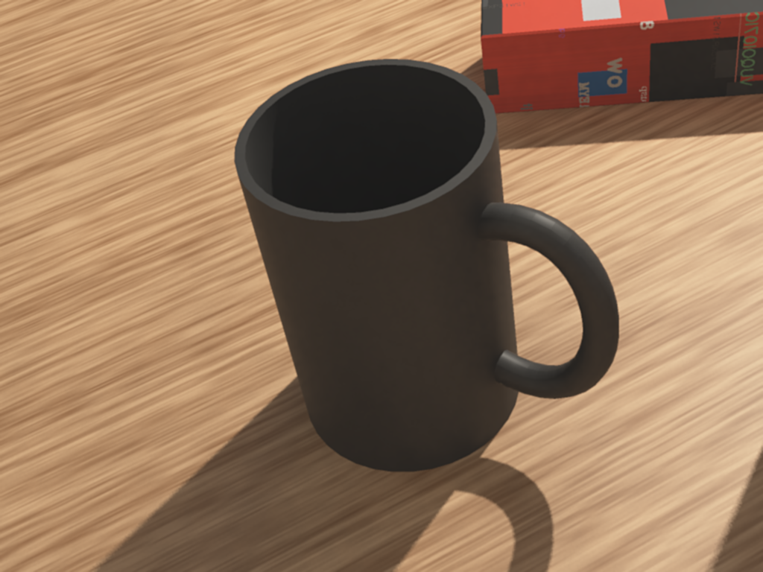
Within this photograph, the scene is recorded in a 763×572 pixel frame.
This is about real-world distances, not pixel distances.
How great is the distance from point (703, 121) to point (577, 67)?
55 mm

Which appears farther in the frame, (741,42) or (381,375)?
(741,42)

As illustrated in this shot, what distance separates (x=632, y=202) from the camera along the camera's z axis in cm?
42.2

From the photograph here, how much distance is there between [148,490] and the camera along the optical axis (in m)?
0.36

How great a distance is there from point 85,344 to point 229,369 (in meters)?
0.06

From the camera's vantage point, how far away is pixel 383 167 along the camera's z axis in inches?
13.83

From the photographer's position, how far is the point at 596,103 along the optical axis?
1.525 feet

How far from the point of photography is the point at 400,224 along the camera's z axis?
0.917ft

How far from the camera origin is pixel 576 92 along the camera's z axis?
0.46 metres

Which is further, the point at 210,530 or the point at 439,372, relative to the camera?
the point at 210,530

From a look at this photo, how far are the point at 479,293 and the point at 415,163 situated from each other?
0.06m

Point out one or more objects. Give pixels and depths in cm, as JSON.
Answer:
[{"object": "mug", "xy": [408, 272], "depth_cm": 29.1}]

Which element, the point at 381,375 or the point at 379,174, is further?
the point at 379,174

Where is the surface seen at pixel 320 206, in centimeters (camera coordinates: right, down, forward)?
(-1.9, -2.5, 35.2)

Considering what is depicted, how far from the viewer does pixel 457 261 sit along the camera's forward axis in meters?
0.30

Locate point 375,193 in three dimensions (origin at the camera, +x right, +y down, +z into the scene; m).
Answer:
(-0.002, -0.029, 0.358)

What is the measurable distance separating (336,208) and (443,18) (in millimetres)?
207

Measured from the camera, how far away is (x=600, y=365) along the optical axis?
1.012 ft
